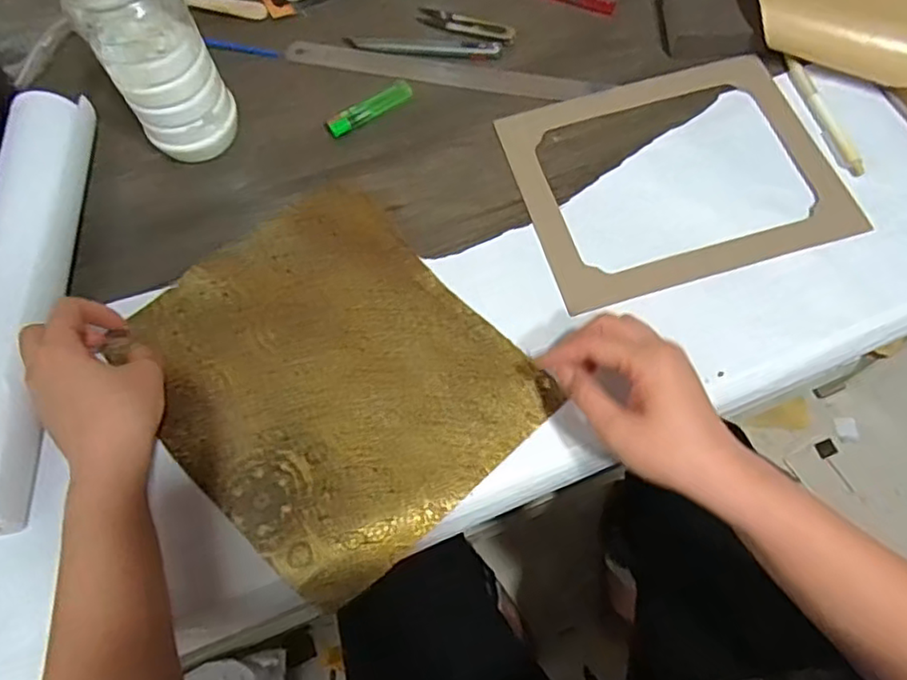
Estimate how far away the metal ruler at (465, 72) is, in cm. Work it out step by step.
Edge pixels: (284, 50), (592, 93)
True size across the view ≈ 28.8 cm
Size in pixels = √((592 − 284)² + (93 − 50)²) = 311 px
Focal length ≈ 640 px
Depth = focal length × true size ÷ size in pixels = 640 × 28.8 ÷ 311 = 59.3 cm
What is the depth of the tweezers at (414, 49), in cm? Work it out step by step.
Edge pixels: (350, 46), (502, 50)
True size across the view ≈ 14.5 cm
Size in pixels = √((502 − 350)² + (50 − 46)²) = 152 px
Depth = focal length × true size ÷ size in pixels = 640 × 14.5 ÷ 152 = 61.1 cm
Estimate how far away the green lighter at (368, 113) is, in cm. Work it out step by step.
Edge pixels: (328, 131), (411, 86)
True size across the view ≈ 8.4 cm
Size in pixels = √((411 − 328)² + (131 − 86)²) = 94 px
Depth = focal length × true size ÷ size in pixels = 640 × 8.4 ÷ 94 = 57.2 cm
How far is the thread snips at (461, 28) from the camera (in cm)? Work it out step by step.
Edge pixels: (419, 14), (514, 37)
True size across the view ≈ 9.4 cm
Size in pixels = √((514 − 419)² + (37 − 14)²) = 98 px
Depth = focal length × true size ÷ size in pixels = 640 × 9.4 ÷ 98 = 61.4 cm
